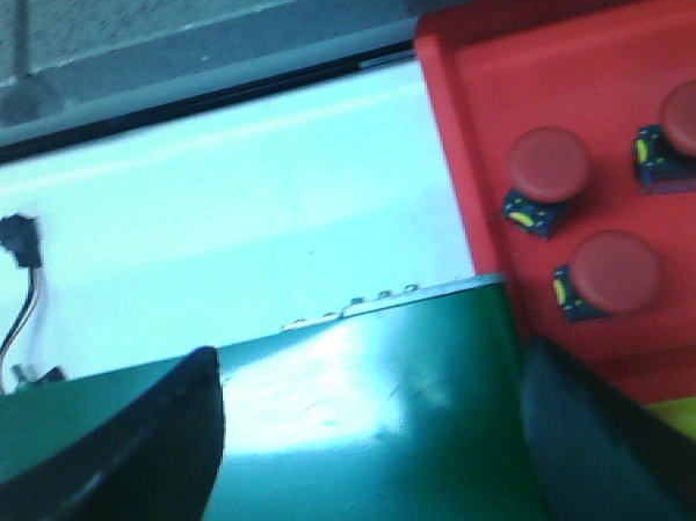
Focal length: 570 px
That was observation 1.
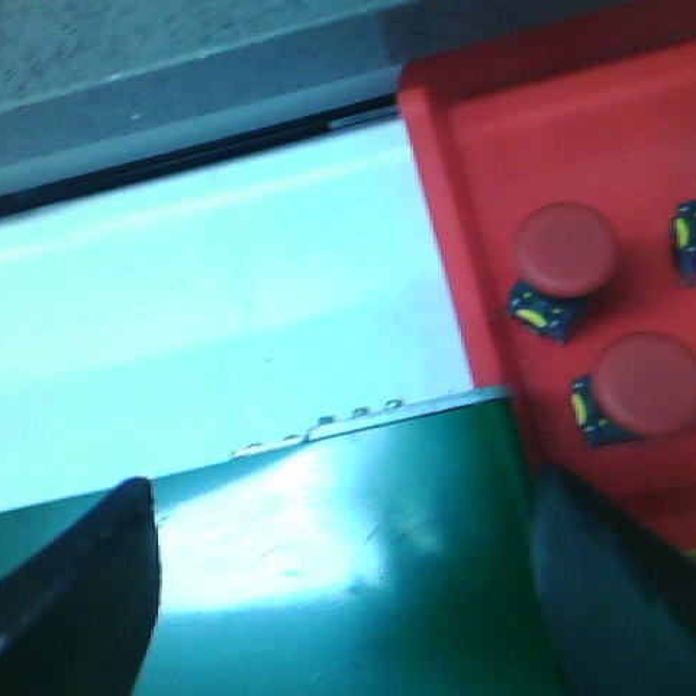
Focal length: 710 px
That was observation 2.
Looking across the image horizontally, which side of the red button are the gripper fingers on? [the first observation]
left
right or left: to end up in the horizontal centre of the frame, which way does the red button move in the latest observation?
left
